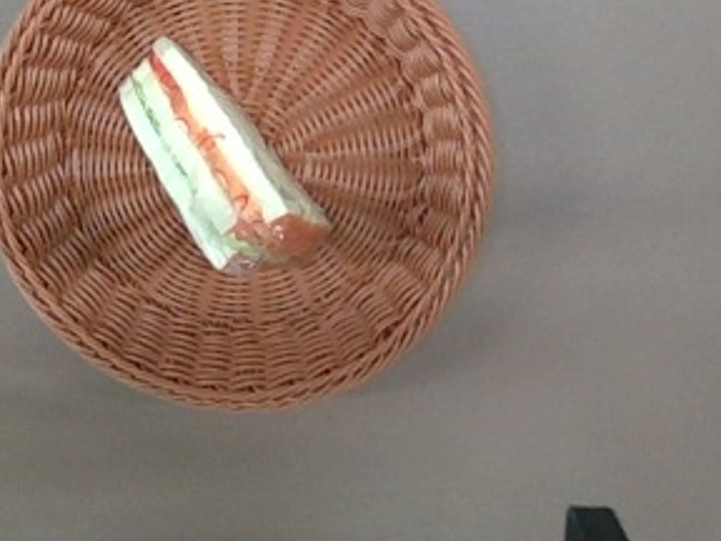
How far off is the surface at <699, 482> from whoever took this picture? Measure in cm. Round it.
67 centimetres

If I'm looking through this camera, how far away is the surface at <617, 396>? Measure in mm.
654 millimetres

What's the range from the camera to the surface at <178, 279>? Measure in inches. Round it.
24 inches

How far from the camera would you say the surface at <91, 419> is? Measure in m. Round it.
0.65 metres

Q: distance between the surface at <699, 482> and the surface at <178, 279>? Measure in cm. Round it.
38 centimetres

